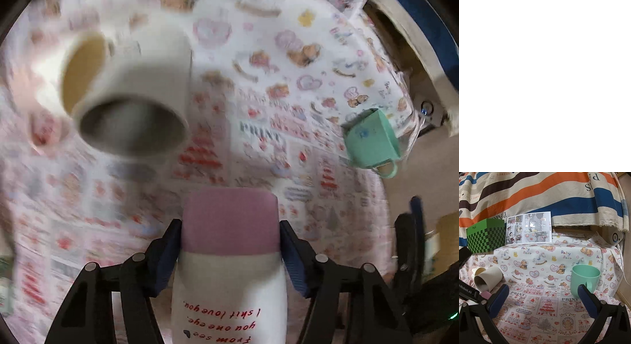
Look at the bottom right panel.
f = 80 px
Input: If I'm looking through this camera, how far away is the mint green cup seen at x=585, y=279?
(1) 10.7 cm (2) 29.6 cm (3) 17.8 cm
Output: 3
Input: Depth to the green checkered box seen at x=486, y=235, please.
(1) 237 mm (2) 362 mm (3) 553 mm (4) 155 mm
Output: 1
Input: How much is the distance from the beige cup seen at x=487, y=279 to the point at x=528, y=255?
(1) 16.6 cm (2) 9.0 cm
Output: 1
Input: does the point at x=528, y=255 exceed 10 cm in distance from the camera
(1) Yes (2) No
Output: 1
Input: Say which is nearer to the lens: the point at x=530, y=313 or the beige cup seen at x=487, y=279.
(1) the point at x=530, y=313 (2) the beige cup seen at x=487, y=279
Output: 1
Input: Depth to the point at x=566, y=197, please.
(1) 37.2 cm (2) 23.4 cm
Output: 2
